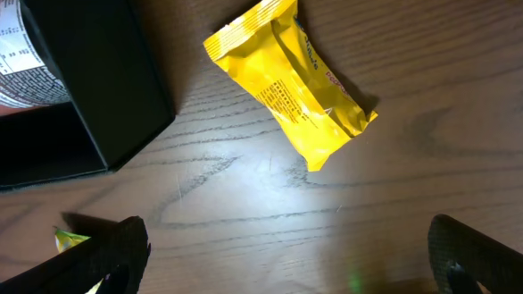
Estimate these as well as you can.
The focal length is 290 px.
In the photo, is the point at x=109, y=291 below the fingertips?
Yes.
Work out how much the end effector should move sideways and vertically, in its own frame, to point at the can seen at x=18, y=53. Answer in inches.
You'd move 4.9 inches left and 1.9 inches up.
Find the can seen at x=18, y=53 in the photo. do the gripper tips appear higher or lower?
In the photo, the gripper tips appear lower than the can seen at x=18, y=53.
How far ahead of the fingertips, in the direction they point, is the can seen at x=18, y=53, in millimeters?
66 millimeters from the fingertips.
